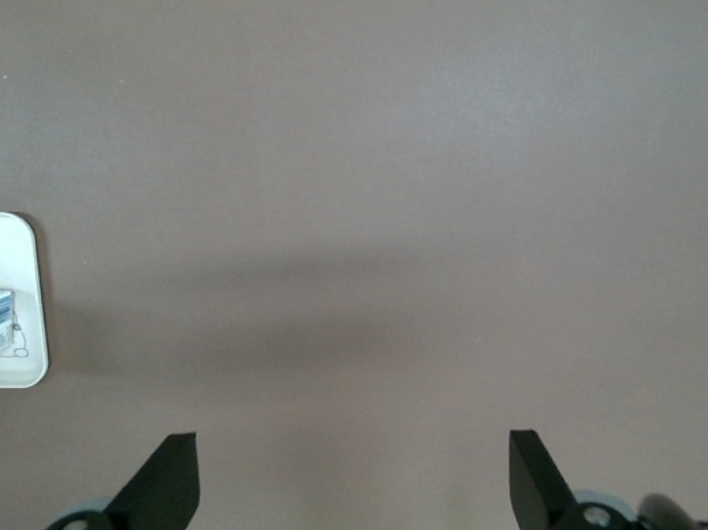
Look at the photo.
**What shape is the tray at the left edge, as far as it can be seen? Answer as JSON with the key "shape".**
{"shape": "rectangle with rounded corners"}

**The tray located at (4, 232) to the point at (55, 317), how far?**
4.6 in

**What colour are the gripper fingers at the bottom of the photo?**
Black

**Estimate the distance between the camera and the point at (380, 424).**
25.9 in

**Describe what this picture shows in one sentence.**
A mostly empty grey-brown surface is seen from above, with part of a white tray holding a small item at the left edge and two black gripper fingers at the bottom.

